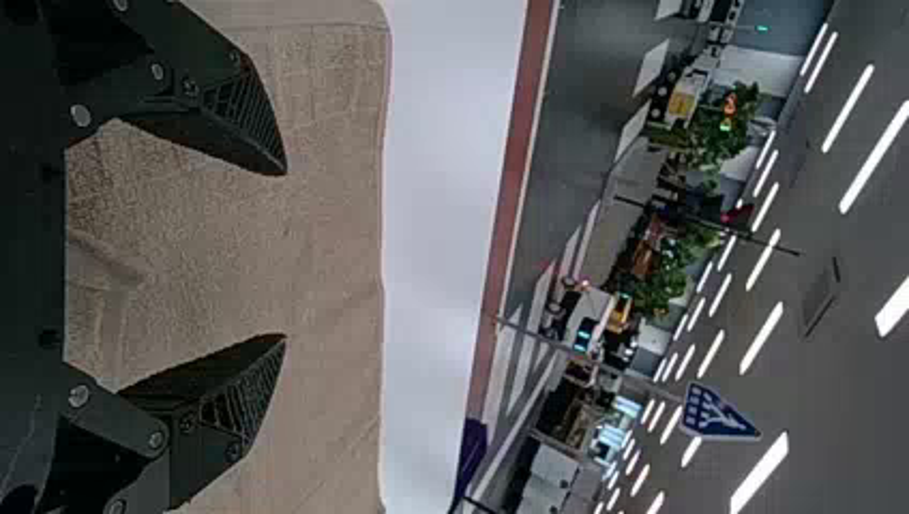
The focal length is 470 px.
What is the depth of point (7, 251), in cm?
8.8
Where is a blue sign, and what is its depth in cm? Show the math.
Position in the image: (714, 422)
Endpoints: (684, 407), (747, 420)
Span in the image = √((747 - 684)² + (420 - 407)²) = 64 px
Real span ≈ 42.1 cm
Depth = focal length · real span / span in the image = 470 · 42.1 / 64 = 309.2 cm
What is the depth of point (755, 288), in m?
7.60
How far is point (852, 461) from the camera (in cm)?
336.7
